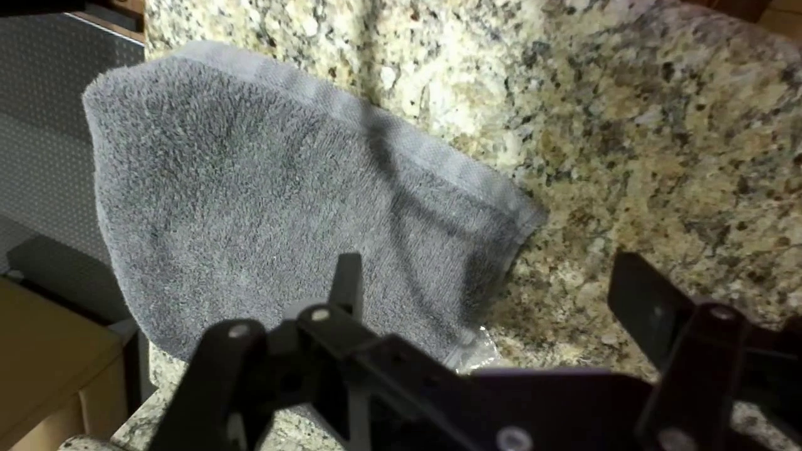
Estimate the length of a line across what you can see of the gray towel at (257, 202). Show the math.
Actual size ~ 32.5 cm
Edge pixels: (96, 197), (545, 212)
Apparent size = sqrt((545 - 96)**2 + (212 - 197)**2) = 449 px
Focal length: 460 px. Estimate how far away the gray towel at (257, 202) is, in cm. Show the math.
Depth = focal length * actual size / apparent size = 460 * 32.5 / 449 = 33.3 cm
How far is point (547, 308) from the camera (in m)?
0.33
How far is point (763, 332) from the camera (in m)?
0.12
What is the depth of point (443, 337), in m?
0.34
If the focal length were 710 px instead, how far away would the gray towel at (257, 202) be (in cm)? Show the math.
Depth = focal length * actual size / apparent size = 710 * 32.5 / 449 = 51.4 cm
